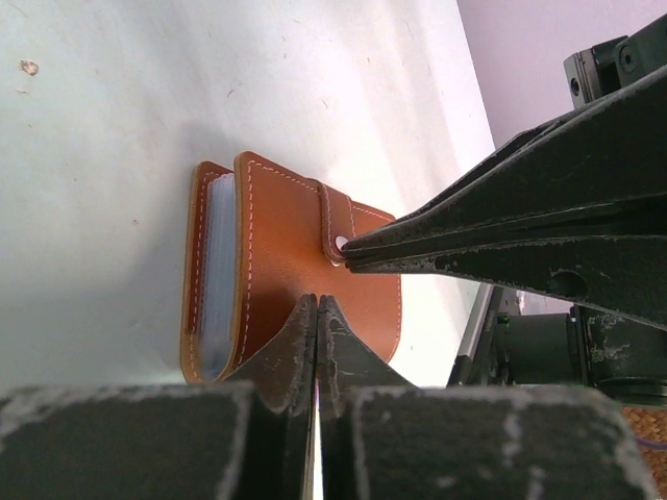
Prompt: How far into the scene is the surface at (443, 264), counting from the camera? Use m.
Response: Close to 0.131 m.

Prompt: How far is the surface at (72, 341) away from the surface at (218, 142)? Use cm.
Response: The distance is about 8.6 cm.

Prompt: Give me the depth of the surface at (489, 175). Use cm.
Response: Estimated at 11.2 cm.

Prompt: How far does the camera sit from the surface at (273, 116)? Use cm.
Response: Its depth is about 19.5 cm.

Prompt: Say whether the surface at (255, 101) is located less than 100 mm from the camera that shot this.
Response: No

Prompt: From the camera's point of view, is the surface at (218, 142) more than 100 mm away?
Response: Yes

